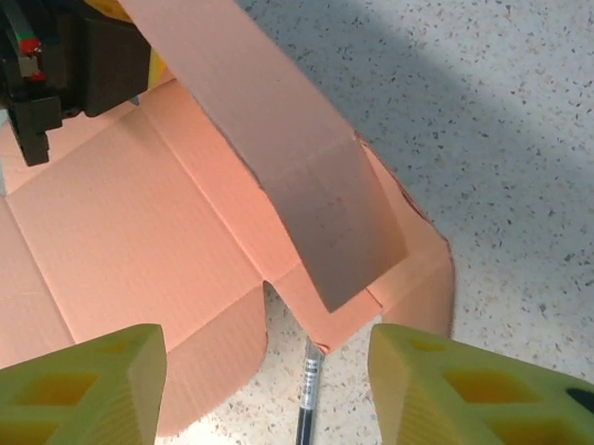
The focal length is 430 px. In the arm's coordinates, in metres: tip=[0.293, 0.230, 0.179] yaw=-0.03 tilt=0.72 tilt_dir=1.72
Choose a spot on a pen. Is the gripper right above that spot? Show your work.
Pen: pixel (310, 392)
Where the gripper would land: (306, 315)
Offset right in the image ≈ -0.002 m
Offset up in the image ≈ -0.044 m
Image right, in the arm's axes = (cos(yaw), sin(yaw)) = (cos(-0.03), sin(-0.03)) = (1.000, -0.030)
Image up, in the arm's axes = (-sin(yaw), cos(yaw)) = (0.030, 1.000)
Move = offset right · image right + offset up · image up = -0.002 · (1.000, -0.030) + (-0.044) · (0.030, 1.000) = (-0.003, -0.044) m
Target = tip + move = (0.293, 0.230) + (-0.003, -0.044) = (0.290, 0.186) m
Distance to move = √((-0.003)² + (-0.044)²) = 0.044 m
Lined up (within 0.02 m)? 0.044 ≥ 0.02, so no
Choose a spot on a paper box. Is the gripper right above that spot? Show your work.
Paper box: pixel (210, 191)
Where the gripper would land: (306, 315)
Offset right in the image ≈ -0.058 m
Offset up in the image ≈ 0.072 m
Image right, in the arm's axes = (cos(yaw), sin(yaw)) = (cos(-0.03), sin(-0.03)) = (1.000, -0.030)
Image up, in the arm's axes = (-sin(yaw), cos(yaw)) = (0.030, 1.000)
Move = offset right · image right + offset up · image up = -0.058 · (1.000, -0.030) + 0.072 · (0.030, 1.000) = (-0.056, 0.074) m
Target = tip + move = (0.293, 0.230) + (-0.056, 0.074) = (0.237, 0.304) m
Distance to move = √((-0.056)² + 0.074²) = 0.093 m
Lined up (within 0.02 m)? 0.093 ≥ 0.02, so no
